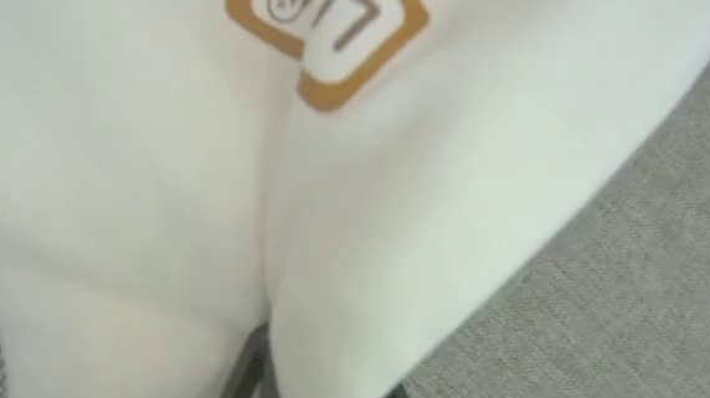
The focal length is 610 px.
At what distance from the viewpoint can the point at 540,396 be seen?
0.453 ft

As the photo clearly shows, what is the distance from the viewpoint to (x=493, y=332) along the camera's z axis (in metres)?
0.136

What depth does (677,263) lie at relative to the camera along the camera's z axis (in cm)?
15.4

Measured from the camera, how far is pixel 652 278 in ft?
0.496

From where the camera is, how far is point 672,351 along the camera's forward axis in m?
0.151

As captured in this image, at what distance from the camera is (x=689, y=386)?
152mm

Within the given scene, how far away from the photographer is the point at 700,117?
0.161m

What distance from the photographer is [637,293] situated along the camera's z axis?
0.490 feet
